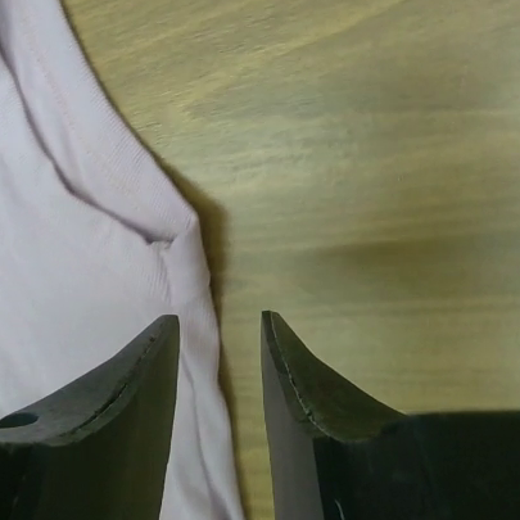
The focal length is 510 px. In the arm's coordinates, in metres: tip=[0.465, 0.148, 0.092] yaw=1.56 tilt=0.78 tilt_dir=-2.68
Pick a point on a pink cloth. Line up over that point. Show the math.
Pink cloth: pixel (7, 235)
Spot straight below the gripper: (285, 280)
Gap right in the picture ~ -0.150 m
Gap up in the picture ~ 0.010 m
Picture right, in the arm's axes = (cos(yaw), sin(yaw)) = (cos(1.56), sin(1.56)) = (0.011, 1.000)
Picture up, in the arm's axes = (-sin(yaw), cos(yaw)) = (-1.000, 0.011)
Move = gap right * picture right + gap up * picture up = -0.150 * (0.011, 1.000) + 0.010 * (-1.000, 0.011) = (-0.012, -0.150) m
Target = tip + move = (0.465, 0.148) + (-0.012, -0.150) = (0.453, -0.002) m
Distance to move = sqrt((-0.012)**2 + (-0.150)**2) = 0.150 m
Already lined up (within 0.02 m)? 0.150 >= 0.02, so no
